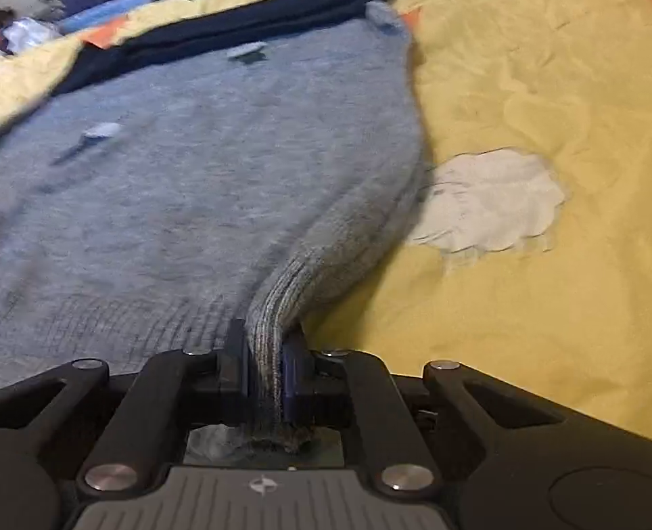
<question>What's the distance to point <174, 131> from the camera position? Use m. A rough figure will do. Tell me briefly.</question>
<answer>I'd estimate 0.30m.</answer>
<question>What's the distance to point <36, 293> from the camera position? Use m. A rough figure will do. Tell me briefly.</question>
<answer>I'd estimate 0.20m.</answer>
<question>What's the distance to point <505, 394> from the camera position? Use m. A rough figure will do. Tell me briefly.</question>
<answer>I'd estimate 0.09m.</answer>
